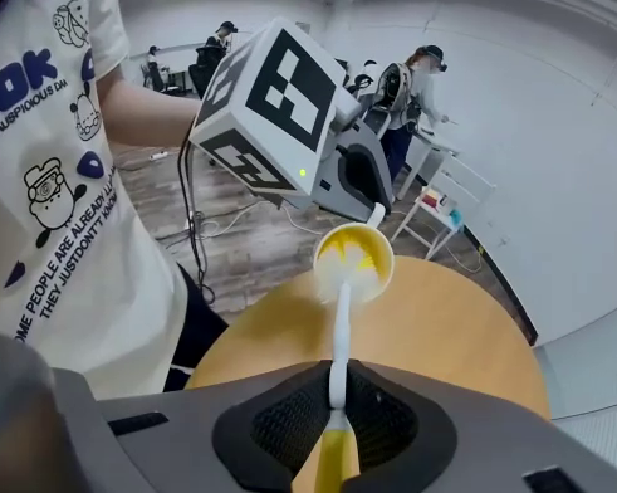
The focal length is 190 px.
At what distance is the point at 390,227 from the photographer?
168.5cm

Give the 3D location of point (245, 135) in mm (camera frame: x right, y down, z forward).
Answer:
(-30, -52, 84)

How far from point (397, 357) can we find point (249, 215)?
151.9 centimetres

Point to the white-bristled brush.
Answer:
[341, 322]

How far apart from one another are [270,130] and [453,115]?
2844 mm

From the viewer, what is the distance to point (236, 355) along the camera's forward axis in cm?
27.5

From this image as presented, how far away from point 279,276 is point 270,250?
0.715ft

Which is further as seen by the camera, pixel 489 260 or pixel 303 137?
pixel 489 260

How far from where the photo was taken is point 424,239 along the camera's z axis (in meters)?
1.642

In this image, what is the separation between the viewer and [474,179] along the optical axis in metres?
0.858

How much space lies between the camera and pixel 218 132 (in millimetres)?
91

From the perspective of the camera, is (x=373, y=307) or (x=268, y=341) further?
(x=373, y=307)

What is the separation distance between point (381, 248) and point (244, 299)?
1.119 meters

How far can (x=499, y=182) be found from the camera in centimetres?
136.6

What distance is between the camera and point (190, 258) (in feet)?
4.240

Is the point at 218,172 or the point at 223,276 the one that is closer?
the point at 223,276

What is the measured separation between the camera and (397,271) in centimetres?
42.5

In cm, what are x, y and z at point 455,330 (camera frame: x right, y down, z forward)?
(34.4, 19.3, 33.9)
